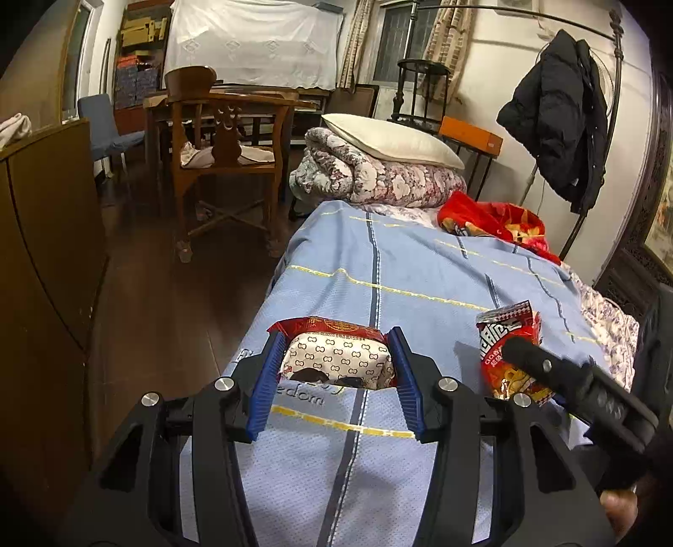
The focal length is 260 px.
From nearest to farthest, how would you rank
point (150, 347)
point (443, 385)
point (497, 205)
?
point (443, 385) < point (150, 347) < point (497, 205)

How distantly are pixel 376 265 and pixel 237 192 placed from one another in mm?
1695

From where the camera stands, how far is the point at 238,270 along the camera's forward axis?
3.366 ft

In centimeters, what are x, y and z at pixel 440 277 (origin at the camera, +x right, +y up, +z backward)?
(12.9, -1.0, -31.3)

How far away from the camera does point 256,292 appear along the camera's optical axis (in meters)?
0.951

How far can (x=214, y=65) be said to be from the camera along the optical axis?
1.836m

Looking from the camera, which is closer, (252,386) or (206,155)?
(252,386)

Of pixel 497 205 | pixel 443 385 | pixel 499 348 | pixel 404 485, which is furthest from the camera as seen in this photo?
pixel 497 205

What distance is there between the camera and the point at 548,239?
3.608ft

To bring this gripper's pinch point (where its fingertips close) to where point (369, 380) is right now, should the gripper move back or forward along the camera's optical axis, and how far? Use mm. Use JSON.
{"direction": "back", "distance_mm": 26}

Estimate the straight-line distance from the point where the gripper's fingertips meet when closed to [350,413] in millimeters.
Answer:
72

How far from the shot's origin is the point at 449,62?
4.323 feet

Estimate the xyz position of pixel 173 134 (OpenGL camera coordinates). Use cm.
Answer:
(-59.2, 48.4, -69.9)

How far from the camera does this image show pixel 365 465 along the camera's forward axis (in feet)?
0.427

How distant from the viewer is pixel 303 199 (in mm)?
1175

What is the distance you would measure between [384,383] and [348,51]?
3.133m

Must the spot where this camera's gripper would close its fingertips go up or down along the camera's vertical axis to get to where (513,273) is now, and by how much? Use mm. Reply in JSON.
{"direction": "up", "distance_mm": 28}

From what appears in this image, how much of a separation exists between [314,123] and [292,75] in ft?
2.273

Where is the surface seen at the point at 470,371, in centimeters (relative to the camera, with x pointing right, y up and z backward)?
(12.0, -9.2, -20.3)

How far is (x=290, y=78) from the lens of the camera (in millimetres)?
2357

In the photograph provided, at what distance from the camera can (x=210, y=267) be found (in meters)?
1.005

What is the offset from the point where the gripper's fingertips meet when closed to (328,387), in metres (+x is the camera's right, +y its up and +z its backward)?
(-0.007, -0.050, -0.045)

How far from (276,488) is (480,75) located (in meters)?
2.136

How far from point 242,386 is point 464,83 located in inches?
83.86

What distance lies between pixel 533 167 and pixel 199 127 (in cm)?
184.5

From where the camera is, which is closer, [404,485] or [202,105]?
[404,485]
